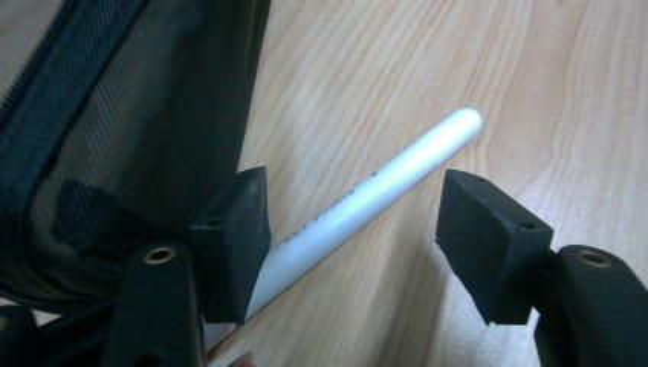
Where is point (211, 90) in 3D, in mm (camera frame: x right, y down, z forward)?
(-32, -26, 94)

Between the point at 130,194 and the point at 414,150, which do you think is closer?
the point at 130,194

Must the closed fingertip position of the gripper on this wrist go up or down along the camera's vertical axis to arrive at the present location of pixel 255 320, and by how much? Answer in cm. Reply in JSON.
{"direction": "down", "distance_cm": 3.6}

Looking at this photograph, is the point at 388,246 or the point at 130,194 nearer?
the point at 130,194

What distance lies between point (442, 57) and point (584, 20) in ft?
0.245

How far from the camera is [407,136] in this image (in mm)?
135

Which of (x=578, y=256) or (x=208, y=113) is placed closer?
(x=578, y=256)

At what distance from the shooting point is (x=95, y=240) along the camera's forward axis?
6.0cm

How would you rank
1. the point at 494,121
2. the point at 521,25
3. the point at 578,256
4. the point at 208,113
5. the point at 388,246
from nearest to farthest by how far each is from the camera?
the point at 578,256 < the point at 208,113 < the point at 388,246 < the point at 494,121 < the point at 521,25

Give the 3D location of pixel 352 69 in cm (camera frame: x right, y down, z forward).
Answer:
(1.3, -5.3, 15.3)

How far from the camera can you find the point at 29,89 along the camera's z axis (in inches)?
2.42

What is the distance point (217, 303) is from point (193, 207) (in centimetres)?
2.5

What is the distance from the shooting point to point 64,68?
0.063m

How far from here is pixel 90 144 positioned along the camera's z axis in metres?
0.063

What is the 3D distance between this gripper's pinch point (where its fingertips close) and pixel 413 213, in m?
0.024

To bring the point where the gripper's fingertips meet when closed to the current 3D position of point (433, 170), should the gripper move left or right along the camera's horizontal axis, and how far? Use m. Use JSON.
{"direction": "right", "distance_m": 0.032}

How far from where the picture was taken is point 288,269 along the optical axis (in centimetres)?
10.5

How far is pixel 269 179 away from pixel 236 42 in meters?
0.050

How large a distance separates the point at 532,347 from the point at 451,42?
0.431ft

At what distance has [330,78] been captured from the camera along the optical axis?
15.2 centimetres

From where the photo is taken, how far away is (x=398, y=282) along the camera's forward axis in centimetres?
10.9

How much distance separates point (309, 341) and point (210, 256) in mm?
53

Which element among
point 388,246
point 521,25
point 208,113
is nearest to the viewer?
point 208,113

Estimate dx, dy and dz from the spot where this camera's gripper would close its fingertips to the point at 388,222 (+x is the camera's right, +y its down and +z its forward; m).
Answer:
(0.014, 0.006, 0.005)

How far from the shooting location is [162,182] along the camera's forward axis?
7.6 cm

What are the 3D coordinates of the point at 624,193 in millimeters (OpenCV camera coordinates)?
(108, 3, 118)
